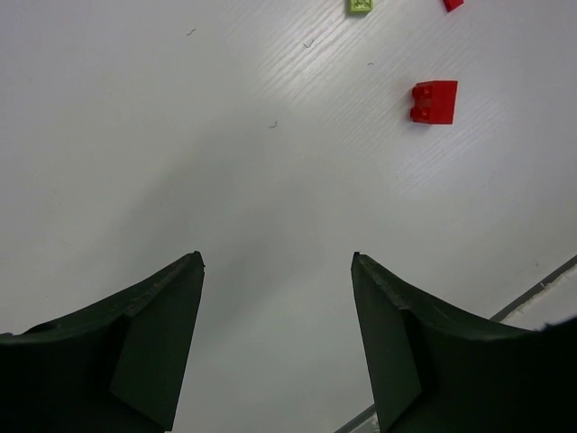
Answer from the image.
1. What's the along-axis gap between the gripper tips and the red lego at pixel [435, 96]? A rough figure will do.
154 mm.
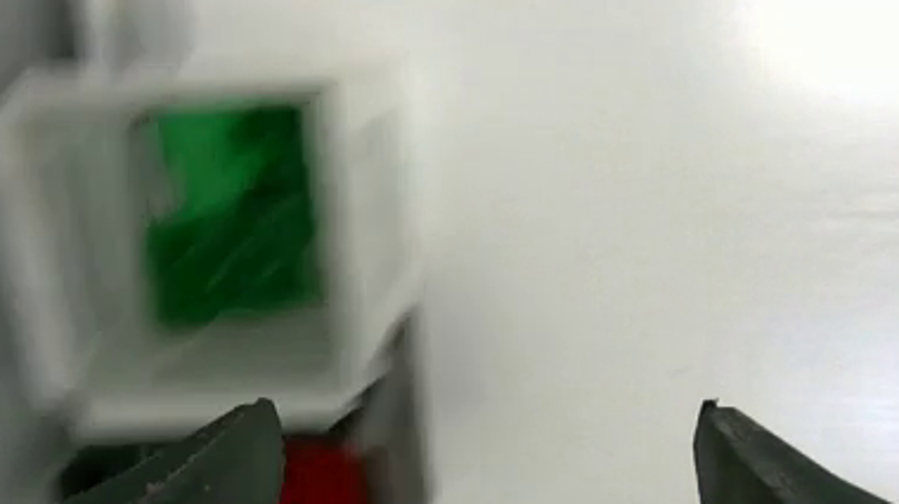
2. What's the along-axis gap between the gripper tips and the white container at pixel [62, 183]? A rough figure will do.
96 mm.
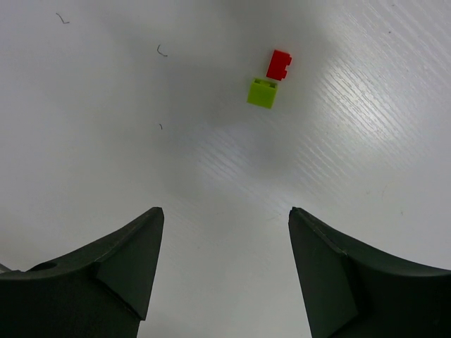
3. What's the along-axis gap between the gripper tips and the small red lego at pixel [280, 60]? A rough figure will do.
76 mm.
